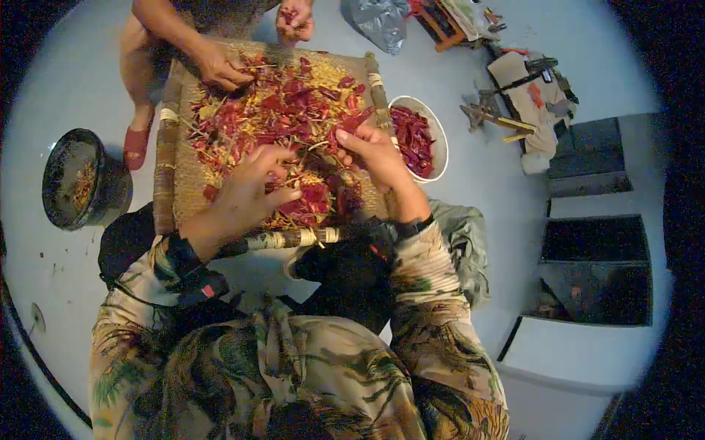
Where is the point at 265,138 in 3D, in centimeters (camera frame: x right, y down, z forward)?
(-15.5, -17.0, 44.4)

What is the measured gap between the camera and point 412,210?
314 millimetres

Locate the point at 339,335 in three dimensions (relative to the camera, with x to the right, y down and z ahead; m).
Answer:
(0.003, 0.142, 0.247)

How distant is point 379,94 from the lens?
0.578 m

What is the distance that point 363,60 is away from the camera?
1.974 ft

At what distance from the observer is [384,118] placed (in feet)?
1.857

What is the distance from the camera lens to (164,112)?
0.308 meters

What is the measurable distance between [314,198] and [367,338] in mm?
318

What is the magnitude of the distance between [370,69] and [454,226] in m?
0.732

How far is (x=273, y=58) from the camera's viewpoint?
18.84 inches

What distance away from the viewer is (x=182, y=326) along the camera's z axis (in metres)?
0.203

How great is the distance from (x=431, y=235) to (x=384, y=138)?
0.525 feet

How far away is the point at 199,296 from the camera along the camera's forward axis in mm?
227

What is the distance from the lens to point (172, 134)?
1.073ft

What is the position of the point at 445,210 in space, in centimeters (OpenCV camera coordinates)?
(51.4, -3.5, 99.1)
